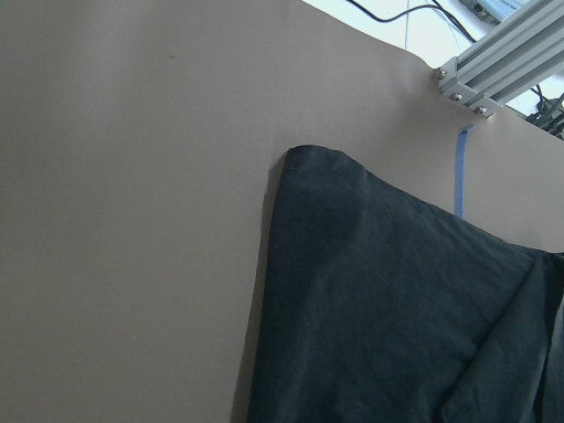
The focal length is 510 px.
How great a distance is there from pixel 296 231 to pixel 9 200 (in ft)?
0.609

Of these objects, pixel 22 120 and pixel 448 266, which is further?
pixel 448 266

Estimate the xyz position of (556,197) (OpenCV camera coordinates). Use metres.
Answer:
(0.289, -0.015, 0.542)

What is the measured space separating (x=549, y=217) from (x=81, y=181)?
0.448 meters

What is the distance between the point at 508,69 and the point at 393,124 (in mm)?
111

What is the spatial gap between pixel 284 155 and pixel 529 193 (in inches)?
10.99

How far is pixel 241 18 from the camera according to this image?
422mm

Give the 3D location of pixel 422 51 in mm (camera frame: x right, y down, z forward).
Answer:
(188, -215, 690)

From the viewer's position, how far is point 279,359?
13.07 inches

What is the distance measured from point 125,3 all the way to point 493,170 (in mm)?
367

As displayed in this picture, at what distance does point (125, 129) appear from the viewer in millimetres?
343

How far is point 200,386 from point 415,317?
7.01 inches

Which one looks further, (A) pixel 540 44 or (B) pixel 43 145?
(A) pixel 540 44

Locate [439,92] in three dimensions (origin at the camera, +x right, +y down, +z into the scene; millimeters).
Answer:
(155, -117, 504)

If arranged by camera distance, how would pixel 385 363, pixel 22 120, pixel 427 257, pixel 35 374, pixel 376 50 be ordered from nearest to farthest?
pixel 35 374 → pixel 22 120 → pixel 385 363 → pixel 427 257 → pixel 376 50

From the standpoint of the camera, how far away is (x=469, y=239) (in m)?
0.450

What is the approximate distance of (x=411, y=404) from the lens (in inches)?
14.65

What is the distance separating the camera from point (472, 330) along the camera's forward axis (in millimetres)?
422

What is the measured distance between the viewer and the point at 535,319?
1.492 ft

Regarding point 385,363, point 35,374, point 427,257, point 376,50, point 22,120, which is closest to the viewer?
point 35,374

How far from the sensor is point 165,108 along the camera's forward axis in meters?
0.363

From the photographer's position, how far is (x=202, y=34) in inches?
15.69

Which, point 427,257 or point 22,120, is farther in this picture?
point 427,257
